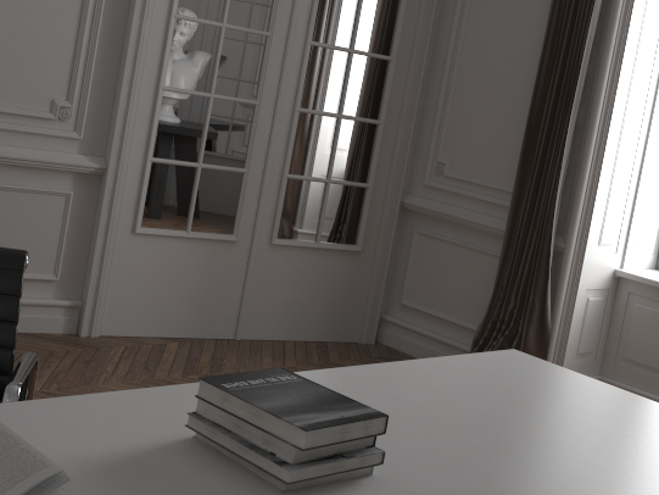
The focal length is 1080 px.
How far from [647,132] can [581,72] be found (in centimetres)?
54

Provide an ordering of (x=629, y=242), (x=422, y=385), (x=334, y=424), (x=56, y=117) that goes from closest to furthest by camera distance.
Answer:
(x=334, y=424), (x=422, y=385), (x=56, y=117), (x=629, y=242)

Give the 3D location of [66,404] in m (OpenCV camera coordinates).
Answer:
(-0.44, 0.26, 1.91)

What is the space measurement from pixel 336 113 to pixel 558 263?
1.33 metres

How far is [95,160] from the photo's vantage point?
4930mm

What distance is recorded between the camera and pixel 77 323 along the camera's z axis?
16.6ft

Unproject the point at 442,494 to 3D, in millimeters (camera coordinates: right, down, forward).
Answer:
(185, 397, 1768)

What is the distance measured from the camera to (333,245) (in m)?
5.55

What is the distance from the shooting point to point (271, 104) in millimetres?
5227

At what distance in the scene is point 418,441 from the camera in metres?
2.00

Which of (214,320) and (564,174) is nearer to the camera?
(564,174)

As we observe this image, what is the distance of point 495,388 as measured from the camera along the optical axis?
2451mm

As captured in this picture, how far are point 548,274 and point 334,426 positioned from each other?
3.47m

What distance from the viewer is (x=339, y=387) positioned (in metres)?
2.26

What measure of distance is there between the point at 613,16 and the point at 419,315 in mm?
1866

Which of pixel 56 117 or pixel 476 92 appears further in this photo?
pixel 476 92

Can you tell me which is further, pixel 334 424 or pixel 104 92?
pixel 104 92

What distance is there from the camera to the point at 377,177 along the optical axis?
5.60 m

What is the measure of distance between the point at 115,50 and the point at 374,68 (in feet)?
4.33

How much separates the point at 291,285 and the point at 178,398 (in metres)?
3.48

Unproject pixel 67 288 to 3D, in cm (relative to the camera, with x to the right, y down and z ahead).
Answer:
(-118, 18, 504)

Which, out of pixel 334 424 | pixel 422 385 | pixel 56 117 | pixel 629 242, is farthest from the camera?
pixel 629 242

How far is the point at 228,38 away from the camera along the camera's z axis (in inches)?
199
